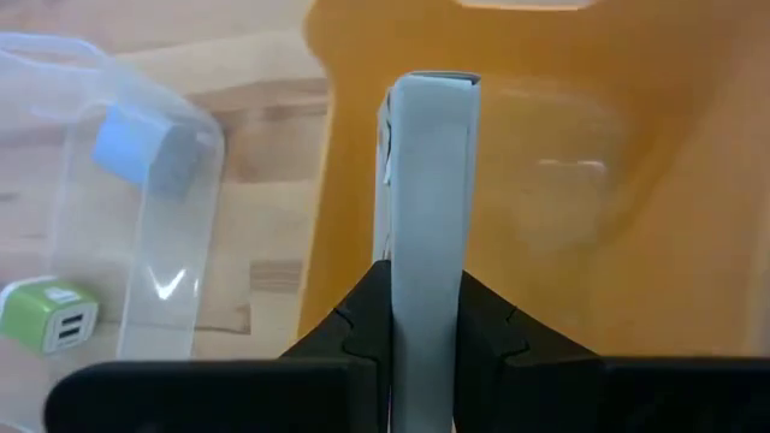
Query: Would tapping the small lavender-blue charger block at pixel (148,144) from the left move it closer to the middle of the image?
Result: Yes
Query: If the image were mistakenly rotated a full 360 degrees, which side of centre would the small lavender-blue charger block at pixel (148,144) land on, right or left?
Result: Left
